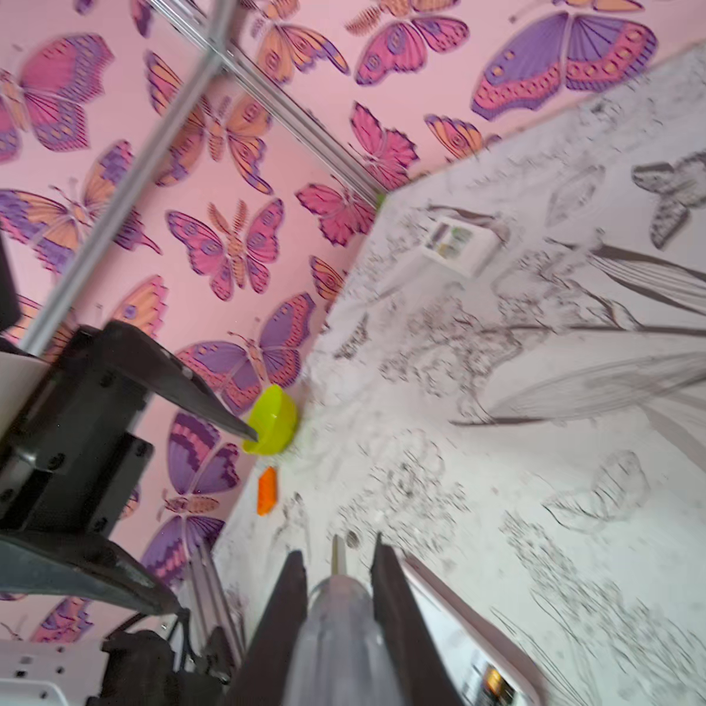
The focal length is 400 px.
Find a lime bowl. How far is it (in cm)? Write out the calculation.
Position in the image: (279, 422)
Edges: (265, 454), (279, 386)
Span in the image = sqrt((279 - 265)^2 + (454 - 386)^2) = 69 px
Physical span: about 10.6 cm
Distance from the camera = focal length * physical span / span in the image = 400 * 10.6 / 69 = 61.4 cm
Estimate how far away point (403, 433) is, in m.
0.433
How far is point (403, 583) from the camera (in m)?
0.076
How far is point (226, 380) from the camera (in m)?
0.742
